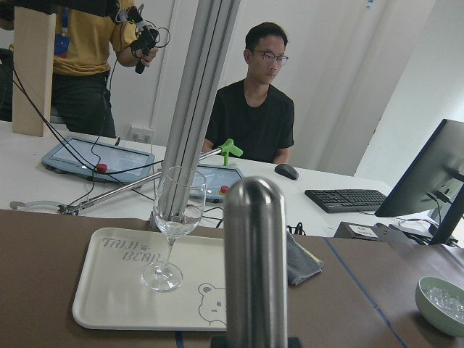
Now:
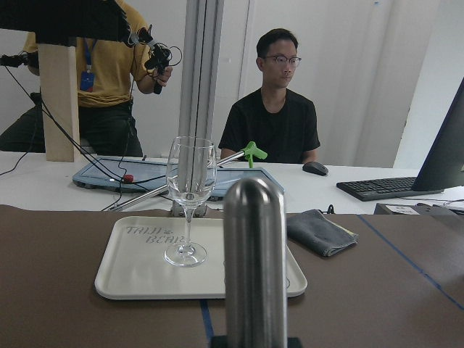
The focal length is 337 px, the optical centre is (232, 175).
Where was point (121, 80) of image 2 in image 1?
[98, 48]
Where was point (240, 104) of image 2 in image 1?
[221, 92]
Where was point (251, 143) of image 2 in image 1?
[229, 141]
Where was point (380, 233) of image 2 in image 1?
[342, 261]
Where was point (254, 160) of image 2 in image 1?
[229, 156]
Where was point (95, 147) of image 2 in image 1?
[64, 119]
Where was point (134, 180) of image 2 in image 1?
[108, 170]
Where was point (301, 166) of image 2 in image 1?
[273, 166]
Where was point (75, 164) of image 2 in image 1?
[44, 140]
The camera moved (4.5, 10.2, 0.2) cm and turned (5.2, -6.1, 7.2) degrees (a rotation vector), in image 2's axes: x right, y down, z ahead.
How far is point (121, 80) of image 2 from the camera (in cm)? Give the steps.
In image 1: (98, 48)
Lens distortion: small
Corrected for the turn = (98, 48) rotated by (-5.2, 6.1, -7.2) degrees = (129, 100)
Shift in y = 100 - 80 = 20 px
Pixels from centre = 100 - 175 = -75 px
Depth = (focal length × move down - pixels from centre × move ahead) / shift = (337 × 10.2 - (-75) × 0.2) / 20 = (3437.4 - (-15)) / 20 = 3452.4 / 20 = 172.6 cm
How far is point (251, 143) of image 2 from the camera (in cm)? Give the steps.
In image 1: (229, 141)
Lens distortion: small
Corrected for the turn = (229, 141) rotated by (-5.2, 6.1, -7.2) degrees = (263, 170)
Shift in y = 170 - 143 = 27 px
Pixels from centre = 170 - 175 = -5 px
Depth = (focal length × move down - pixels from centre × move ahead) / shift = (337 × 10.2 - (-5) × 0.2) / 27 = (3437.4 - (-1)) / 27 = 3438.4 / 27 = 127.3 cm
